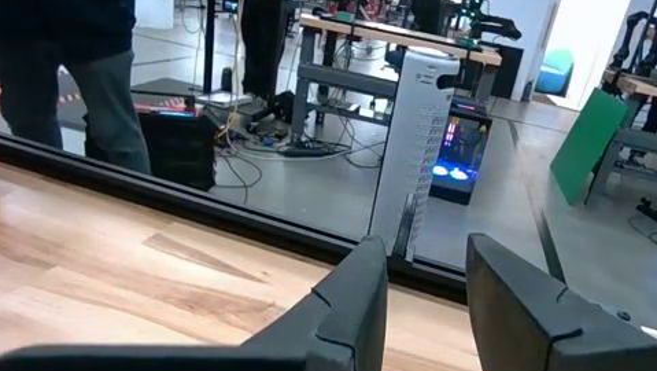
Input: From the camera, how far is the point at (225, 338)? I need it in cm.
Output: 27
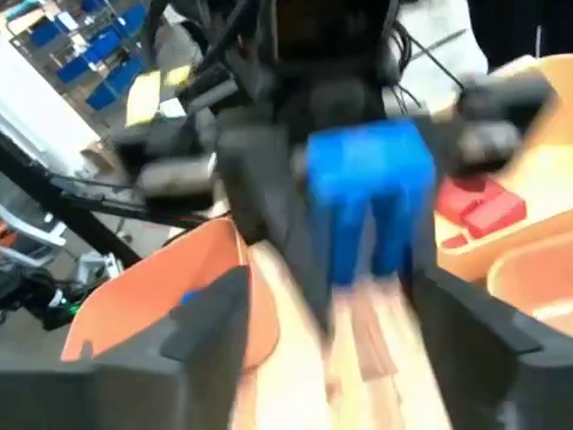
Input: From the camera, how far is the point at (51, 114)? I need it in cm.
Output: 377
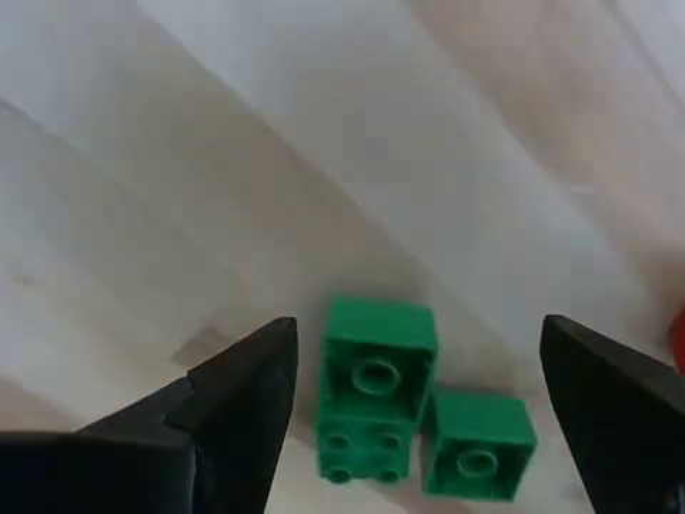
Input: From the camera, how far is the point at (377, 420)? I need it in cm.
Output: 14
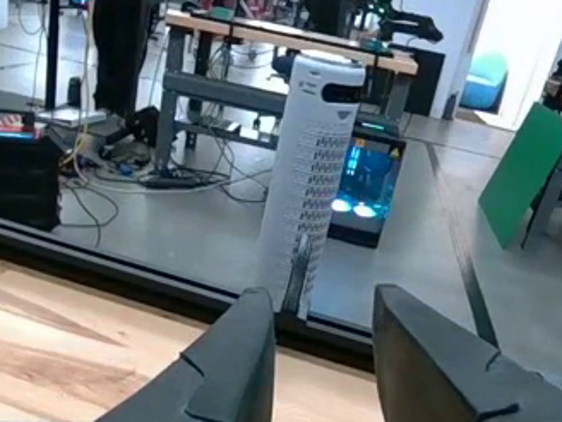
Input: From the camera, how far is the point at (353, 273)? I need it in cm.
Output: 244
